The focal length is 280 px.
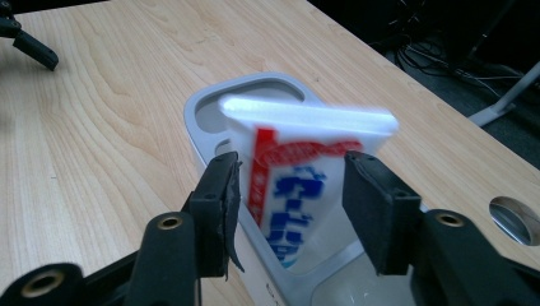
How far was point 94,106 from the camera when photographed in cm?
29.3

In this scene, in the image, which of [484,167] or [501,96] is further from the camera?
[501,96]

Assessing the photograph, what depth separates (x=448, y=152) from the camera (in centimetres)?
30.9

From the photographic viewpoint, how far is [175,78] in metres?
0.33

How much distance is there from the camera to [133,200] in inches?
9.21

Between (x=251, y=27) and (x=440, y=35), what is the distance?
1858 millimetres

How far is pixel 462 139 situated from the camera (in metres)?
0.32

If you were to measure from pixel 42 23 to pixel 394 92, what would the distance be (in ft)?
1.57

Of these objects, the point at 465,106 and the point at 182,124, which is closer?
the point at 182,124

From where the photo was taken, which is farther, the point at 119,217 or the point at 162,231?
the point at 119,217

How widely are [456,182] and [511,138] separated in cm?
146.1

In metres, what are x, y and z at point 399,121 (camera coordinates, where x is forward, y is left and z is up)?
(0.332, -0.156, 0.037)

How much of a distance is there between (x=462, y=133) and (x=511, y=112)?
5.118 ft

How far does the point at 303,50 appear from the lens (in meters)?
0.40

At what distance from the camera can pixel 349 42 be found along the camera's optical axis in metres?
0.43

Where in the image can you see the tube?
(299, 185)

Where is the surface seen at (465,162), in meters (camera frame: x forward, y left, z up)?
(0.302, -0.216, -0.011)

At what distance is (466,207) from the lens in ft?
0.87
